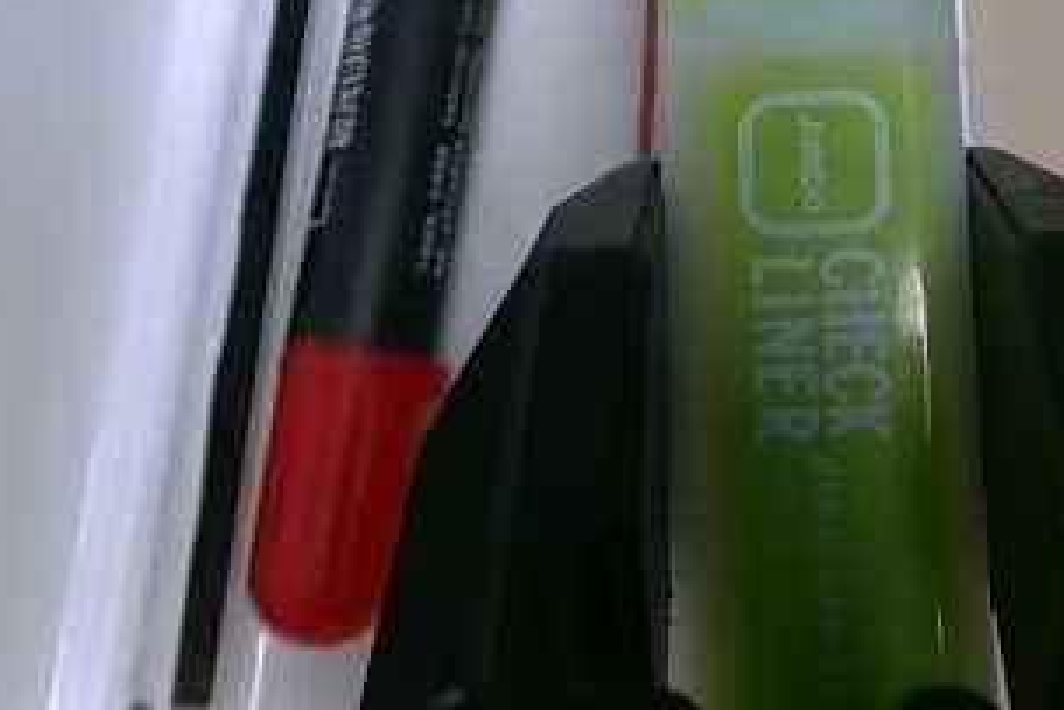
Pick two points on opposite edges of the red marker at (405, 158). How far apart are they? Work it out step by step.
Actual span ≈ 1.6 cm
Edges: (327, 144), (464, 170)
Apparent span = √((464 − 327)² + (170 − 144)²) = 139 px
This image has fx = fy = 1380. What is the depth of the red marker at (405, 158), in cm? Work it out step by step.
Distance = focal length × actual span / apparent span = 1380 × 1.6 / 139 = 15.9 cm
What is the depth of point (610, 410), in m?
0.085
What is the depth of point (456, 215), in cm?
16.5
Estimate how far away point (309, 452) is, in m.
0.149
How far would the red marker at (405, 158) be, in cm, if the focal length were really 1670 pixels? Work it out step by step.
Distance = focal length × actual span / apparent span = 1670 × 1.6 / 139 = 19.2 cm
